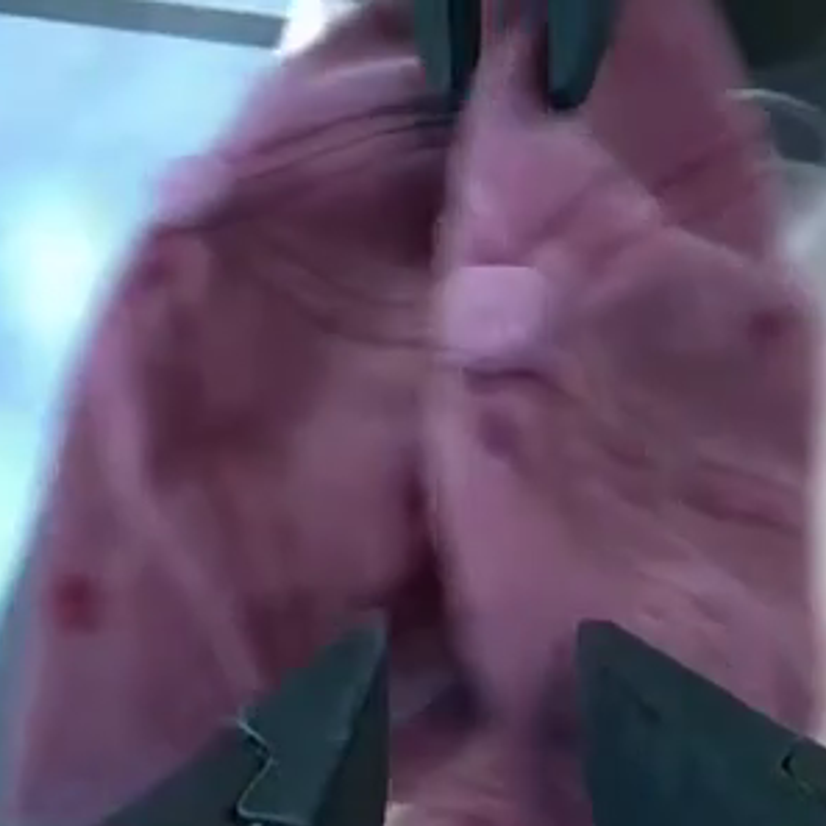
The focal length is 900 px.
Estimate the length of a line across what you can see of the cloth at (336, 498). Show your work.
Physical size ≈ 13.8 cm
Opposite edges: (48, 496), (810, 502)
Size in pixels = √((810 − 48)² + (502 − 496)²) = 762 px
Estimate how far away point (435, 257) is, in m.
0.181
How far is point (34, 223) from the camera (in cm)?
140.1
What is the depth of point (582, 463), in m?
0.153
